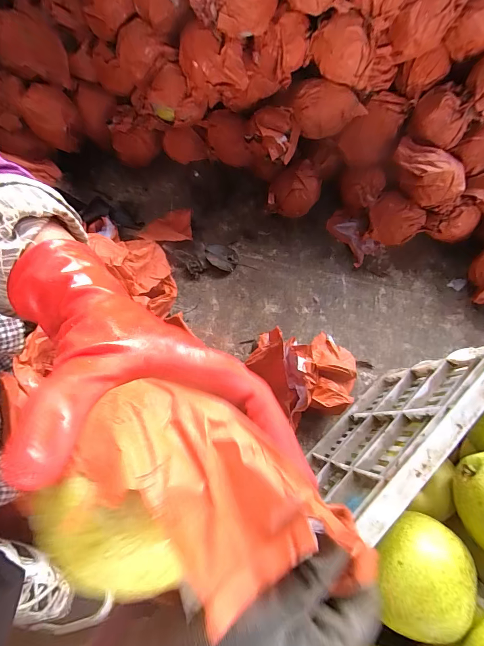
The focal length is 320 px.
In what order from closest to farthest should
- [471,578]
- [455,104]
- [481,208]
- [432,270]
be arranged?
[471,578], [455,104], [481,208], [432,270]

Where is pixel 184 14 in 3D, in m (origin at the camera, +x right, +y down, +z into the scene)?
(-0.084, -0.448, 0.463)

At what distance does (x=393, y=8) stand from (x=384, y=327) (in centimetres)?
45.7

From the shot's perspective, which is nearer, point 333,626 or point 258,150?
point 333,626

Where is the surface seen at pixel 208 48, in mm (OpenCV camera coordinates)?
(-48, -393, 457)

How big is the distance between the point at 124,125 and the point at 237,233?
0.275 m

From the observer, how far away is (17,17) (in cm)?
51.5

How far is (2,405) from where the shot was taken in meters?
0.372

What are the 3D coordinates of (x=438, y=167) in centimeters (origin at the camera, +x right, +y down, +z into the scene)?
(30.8, -24.3, 50.0)

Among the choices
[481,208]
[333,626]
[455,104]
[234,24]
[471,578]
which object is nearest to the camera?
[333,626]

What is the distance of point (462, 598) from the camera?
22.6cm

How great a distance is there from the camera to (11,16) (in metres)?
0.510

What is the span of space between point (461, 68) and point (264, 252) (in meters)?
0.413

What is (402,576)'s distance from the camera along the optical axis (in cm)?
23.5

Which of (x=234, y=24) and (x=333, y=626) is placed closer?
(x=333, y=626)

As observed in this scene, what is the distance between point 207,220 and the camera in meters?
0.617

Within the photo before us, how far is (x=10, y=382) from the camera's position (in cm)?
37.3

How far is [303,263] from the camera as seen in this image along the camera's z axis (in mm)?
599

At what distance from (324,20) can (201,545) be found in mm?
622

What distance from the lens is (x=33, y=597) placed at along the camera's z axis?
365 millimetres

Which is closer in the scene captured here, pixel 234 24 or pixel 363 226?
pixel 234 24

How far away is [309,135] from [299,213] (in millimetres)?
126

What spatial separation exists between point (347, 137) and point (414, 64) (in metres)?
0.142
